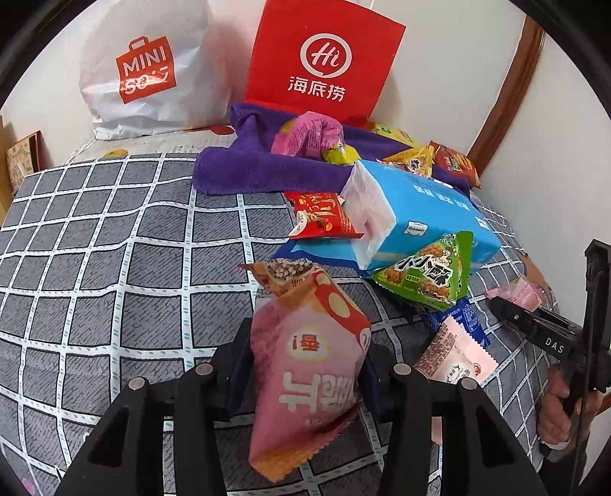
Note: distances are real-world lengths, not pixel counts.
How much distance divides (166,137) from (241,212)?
0.22 metres

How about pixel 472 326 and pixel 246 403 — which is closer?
pixel 246 403

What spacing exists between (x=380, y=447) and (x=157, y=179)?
0.27 meters

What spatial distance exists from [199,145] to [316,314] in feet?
0.92

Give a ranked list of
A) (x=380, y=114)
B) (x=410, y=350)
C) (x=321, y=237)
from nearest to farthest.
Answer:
(x=410, y=350) → (x=321, y=237) → (x=380, y=114)

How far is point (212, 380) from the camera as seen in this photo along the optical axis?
0.07m

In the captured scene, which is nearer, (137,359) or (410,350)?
(137,359)

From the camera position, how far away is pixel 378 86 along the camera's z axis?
305mm

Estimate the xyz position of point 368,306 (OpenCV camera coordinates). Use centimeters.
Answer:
(4.6, 2.8, 15.5)

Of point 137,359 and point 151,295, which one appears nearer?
point 137,359

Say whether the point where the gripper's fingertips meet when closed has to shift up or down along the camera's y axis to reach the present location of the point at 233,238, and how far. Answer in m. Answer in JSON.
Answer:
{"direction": "up", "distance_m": 0.054}

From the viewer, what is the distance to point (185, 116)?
0.889ft

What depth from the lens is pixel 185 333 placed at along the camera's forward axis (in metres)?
0.11

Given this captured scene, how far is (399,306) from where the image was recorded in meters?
0.16

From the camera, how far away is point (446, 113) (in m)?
0.45

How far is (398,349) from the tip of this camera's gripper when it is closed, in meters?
0.07

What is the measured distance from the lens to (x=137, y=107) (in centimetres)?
21.9

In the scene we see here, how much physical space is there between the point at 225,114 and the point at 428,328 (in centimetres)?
40.5

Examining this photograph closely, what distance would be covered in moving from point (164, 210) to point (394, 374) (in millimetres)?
186

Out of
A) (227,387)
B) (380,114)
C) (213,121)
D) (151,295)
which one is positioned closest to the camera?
(227,387)

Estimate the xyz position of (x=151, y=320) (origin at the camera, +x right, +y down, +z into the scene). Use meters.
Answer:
(-0.083, 0.031, 0.109)

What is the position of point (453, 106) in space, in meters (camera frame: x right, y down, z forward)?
(0.419, -0.434, 0.429)

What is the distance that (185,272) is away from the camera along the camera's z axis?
0.445ft

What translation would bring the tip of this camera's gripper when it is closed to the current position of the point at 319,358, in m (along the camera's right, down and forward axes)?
(0.007, -0.002, -0.054)

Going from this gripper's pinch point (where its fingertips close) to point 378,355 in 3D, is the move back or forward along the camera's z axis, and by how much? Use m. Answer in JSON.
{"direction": "back", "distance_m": 0.045}

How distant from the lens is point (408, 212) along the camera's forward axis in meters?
0.14

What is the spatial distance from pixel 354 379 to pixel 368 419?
4.3cm
